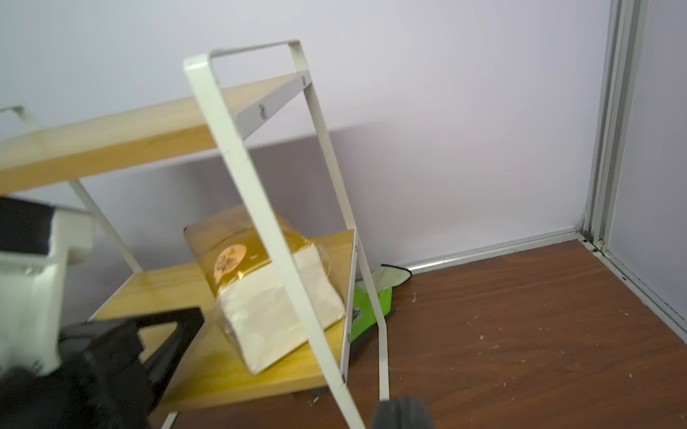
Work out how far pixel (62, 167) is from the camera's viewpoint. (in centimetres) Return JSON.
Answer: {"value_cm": 16.9}
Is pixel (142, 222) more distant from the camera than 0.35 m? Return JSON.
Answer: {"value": true}
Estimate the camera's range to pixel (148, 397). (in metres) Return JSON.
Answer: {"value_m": 0.218}
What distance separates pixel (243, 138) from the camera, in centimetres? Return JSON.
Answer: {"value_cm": 16.5}
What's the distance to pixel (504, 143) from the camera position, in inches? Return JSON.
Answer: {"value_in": 20.1}
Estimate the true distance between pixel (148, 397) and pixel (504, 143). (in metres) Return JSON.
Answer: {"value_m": 0.527}
